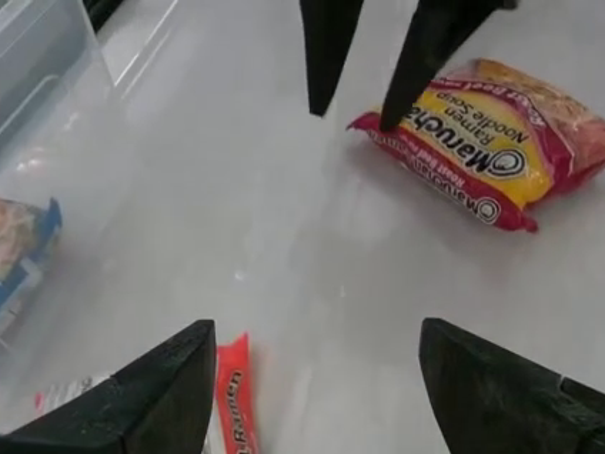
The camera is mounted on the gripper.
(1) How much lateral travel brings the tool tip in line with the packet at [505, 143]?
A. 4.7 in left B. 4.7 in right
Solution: B. 4.7 in right
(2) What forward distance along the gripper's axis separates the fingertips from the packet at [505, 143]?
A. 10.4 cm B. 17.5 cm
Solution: B. 17.5 cm
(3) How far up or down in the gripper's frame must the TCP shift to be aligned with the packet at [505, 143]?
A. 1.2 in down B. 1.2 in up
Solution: B. 1.2 in up
